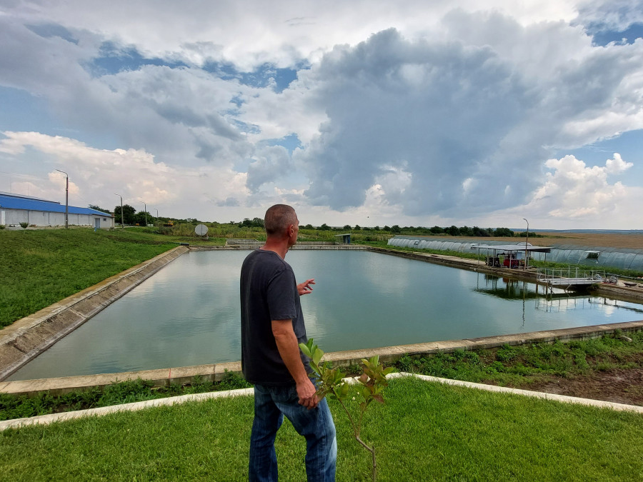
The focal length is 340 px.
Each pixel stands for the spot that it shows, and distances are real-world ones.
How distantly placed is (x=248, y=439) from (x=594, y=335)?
26.9 feet

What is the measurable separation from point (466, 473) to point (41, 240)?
2408 cm

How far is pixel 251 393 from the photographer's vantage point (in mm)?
3992

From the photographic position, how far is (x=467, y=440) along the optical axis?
2.96 m

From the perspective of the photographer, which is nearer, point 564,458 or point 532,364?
point 564,458

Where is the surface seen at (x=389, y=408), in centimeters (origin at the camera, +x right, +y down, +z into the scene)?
(72, 177, 358)

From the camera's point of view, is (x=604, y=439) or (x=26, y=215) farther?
(x=26, y=215)

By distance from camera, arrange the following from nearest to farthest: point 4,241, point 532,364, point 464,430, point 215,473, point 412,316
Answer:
point 215,473 < point 464,430 < point 532,364 < point 412,316 < point 4,241

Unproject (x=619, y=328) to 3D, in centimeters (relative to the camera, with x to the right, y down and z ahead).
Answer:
(716, 212, 775)

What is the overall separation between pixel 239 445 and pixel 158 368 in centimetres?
392

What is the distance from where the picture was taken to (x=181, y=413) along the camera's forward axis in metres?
3.51

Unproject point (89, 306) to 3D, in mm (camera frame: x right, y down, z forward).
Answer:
(-6386, 1835, 9910)

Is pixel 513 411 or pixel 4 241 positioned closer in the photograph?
pixel 513 411

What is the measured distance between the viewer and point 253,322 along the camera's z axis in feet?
6.06

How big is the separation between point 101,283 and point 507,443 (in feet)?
42.6

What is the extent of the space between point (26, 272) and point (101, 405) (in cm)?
1102

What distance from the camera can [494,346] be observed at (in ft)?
21.1

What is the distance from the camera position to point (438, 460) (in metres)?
2.70

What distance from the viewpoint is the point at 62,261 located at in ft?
51.9

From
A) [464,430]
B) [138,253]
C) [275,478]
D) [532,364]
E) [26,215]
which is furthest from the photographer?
[26,215]

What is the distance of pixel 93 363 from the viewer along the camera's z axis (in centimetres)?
640

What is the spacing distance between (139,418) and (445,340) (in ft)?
20.7

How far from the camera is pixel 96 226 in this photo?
4870 cm
